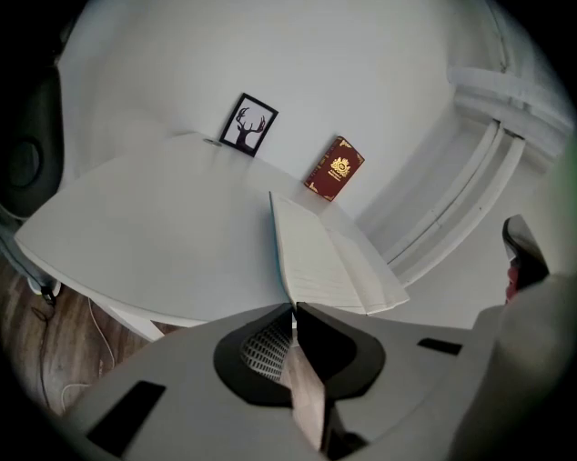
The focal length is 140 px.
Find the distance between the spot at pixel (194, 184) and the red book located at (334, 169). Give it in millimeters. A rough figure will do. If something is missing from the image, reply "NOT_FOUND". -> 571 mm
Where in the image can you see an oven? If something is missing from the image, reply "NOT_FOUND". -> NOT_FOUND
